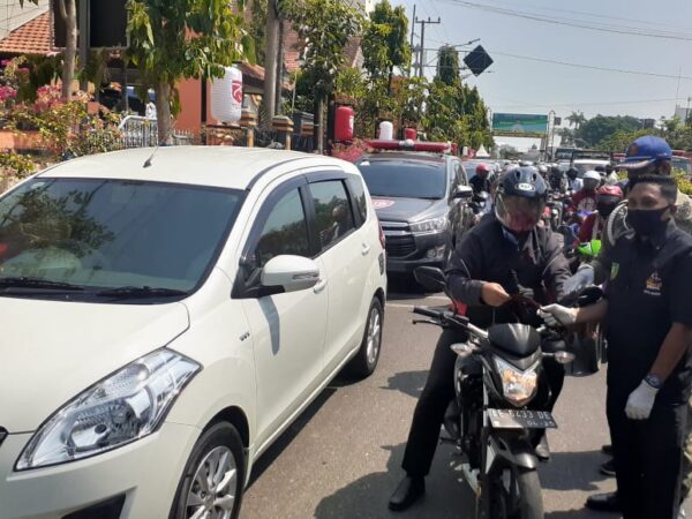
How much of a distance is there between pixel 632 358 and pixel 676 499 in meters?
0.66

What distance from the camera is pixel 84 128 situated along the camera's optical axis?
830 cm

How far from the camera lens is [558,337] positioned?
3328mm

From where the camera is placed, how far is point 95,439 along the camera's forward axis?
8.25 feet

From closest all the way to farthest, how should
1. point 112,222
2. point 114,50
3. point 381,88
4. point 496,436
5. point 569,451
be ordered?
point 496,436 < point 112,222 < point 569,451 < point 114,50 < point 381,88

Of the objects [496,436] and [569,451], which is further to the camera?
[569,451]

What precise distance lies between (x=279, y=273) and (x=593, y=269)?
1.57 meters

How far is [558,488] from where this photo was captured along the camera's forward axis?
13.4 feet

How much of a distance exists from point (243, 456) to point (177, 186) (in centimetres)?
146

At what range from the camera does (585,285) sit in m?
3.33

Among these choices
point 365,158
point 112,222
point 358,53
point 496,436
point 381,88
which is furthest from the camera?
point 358,53

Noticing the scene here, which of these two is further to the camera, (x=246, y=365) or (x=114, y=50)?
(x=114, y=50)

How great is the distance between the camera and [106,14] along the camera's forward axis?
25.1ft

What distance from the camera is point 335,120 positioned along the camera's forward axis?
19301 mm

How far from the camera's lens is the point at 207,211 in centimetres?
370

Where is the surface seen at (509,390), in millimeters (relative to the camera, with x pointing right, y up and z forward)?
(670, -538, 2938)

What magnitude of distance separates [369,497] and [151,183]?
2.04m

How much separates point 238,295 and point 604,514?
2.27 metres

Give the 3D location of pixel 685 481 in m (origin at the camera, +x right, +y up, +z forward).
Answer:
(1.67, -1.09, 3.46)

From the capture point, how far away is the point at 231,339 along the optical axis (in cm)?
316

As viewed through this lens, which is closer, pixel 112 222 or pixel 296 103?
pixel 112 222

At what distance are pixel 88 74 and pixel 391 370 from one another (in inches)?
187

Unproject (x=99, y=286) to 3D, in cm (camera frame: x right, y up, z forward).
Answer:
(-109, -12, 330)
